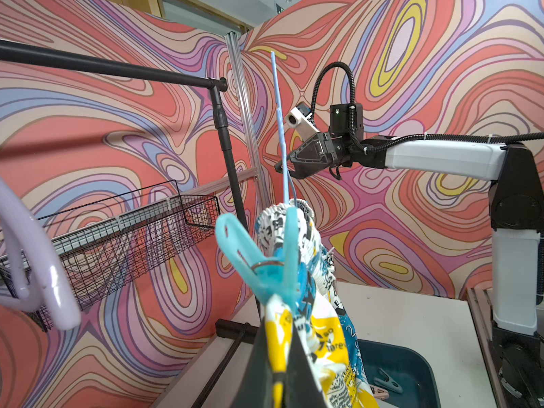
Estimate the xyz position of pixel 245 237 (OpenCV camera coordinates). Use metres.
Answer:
(-0.011, 0.013, 0.099)

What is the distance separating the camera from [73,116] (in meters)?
0.504

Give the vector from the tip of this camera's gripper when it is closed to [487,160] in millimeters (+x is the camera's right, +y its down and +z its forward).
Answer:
(356, -117, 276)

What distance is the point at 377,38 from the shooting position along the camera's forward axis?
0.648 m

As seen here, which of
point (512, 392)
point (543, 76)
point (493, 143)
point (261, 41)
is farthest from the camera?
point (261, 41)

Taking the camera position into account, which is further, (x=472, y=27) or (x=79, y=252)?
(x=472, y=27)

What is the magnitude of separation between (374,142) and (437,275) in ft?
1.855

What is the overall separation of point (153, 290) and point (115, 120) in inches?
17.02

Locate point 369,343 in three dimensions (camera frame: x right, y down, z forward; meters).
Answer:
(0.236, 0.317, 0.553)

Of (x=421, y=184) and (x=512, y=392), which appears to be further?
(x=421, y=184)

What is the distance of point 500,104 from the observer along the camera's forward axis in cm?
56.3

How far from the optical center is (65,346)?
0.480m

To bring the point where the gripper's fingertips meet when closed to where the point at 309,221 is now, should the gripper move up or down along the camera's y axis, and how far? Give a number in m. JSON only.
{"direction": "up", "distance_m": 0.040}

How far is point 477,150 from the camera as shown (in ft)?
1.239

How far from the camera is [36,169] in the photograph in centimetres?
45.3

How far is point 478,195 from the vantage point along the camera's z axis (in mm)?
637

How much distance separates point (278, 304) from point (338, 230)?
2.821ft

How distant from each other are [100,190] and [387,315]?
2.789 ft

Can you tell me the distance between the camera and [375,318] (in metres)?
0.696

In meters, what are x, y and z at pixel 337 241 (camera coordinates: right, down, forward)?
(0.263, 0.141, 0.917)

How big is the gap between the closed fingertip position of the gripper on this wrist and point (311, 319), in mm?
18

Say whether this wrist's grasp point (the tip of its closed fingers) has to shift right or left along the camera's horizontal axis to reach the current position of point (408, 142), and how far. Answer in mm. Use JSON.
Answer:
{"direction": "right", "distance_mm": 266}

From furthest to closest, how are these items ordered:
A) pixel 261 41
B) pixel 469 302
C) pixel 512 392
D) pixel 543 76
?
1. pixel 261 41
2. pixel 469 302
3. pixel 543 76
4. pixel 512 392

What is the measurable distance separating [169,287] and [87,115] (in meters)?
0.463

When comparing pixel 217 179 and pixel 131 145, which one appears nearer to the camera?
pixel 131 145

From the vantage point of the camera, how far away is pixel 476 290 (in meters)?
0.706

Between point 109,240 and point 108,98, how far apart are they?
325 millimetres
